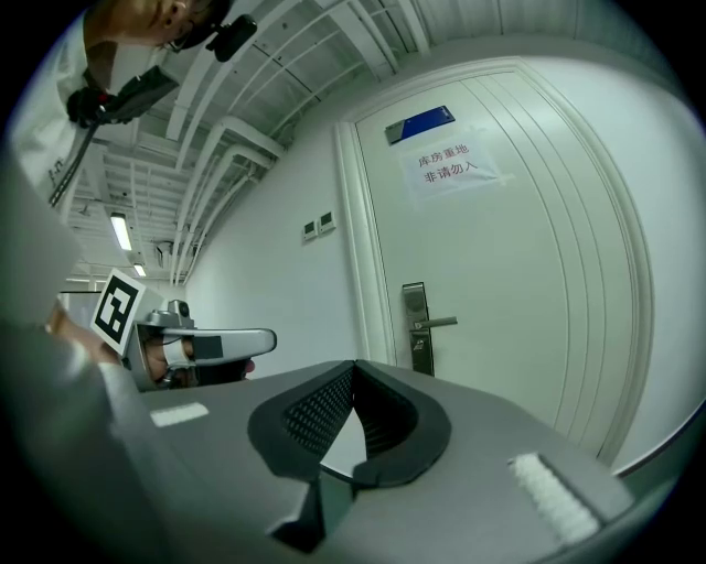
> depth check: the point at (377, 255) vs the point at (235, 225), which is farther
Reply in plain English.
I think the point at (235, 225).
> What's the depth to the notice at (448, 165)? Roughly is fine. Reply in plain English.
46 centimetres from the camera.
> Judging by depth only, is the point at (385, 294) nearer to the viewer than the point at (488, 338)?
nope
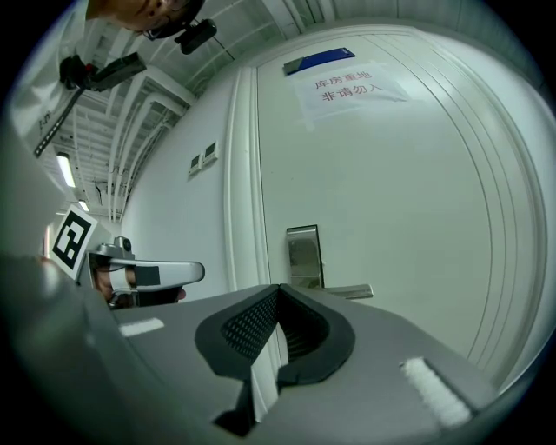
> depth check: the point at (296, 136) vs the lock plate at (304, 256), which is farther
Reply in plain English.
I think the point at (296, 136).
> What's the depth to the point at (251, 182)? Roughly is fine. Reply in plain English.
35 centimetres from the camera.
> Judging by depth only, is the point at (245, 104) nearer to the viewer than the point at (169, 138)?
yep
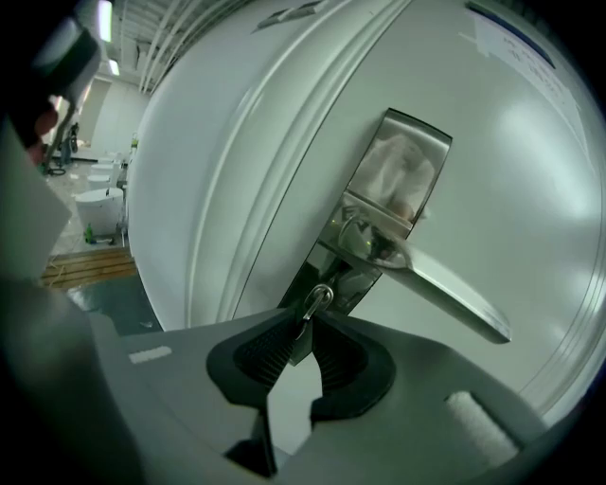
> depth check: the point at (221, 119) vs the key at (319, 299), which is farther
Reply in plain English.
I think the point at (221, 119).
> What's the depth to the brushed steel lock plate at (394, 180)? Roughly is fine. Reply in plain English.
10 centimetres from the camera.
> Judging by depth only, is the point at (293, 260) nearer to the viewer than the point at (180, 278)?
yep
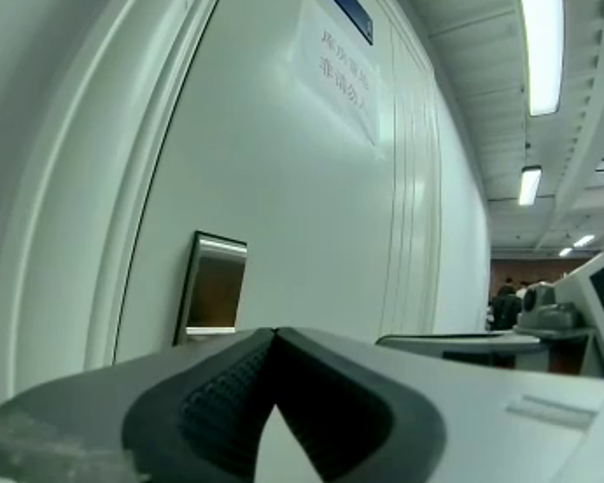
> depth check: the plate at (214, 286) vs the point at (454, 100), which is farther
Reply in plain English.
I think the point at (454, 100).
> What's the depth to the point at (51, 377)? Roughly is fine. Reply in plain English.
16 centimetres from the camera.
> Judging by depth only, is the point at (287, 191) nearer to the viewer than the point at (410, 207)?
yep
